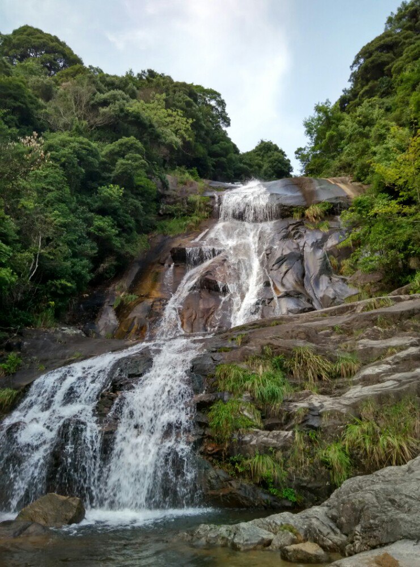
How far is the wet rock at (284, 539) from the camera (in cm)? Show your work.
Opposite edges: (269, 548), (297, 537)
Actual size ≈ 35.4 cm
Size in pixels = √((297 − 269)² + (548 − 537)²) = 30 px
Focal length ≈ 370 px
Distance from the camera = focal length × actual size / size in pixels = 370 × 35.4 / 30 = 436.6 cm
